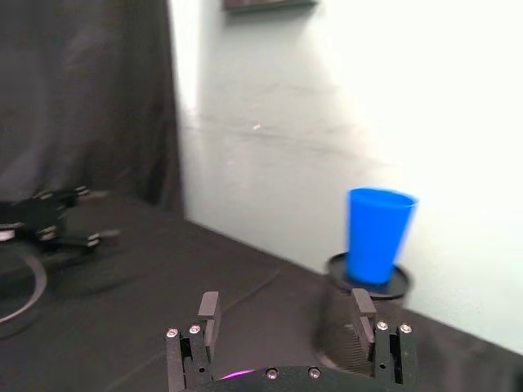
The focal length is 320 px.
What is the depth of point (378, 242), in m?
0.290
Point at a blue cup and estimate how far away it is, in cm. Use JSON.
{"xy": [380, 212], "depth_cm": 27.9}
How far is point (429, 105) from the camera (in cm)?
62.8
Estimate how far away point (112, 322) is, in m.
0.364
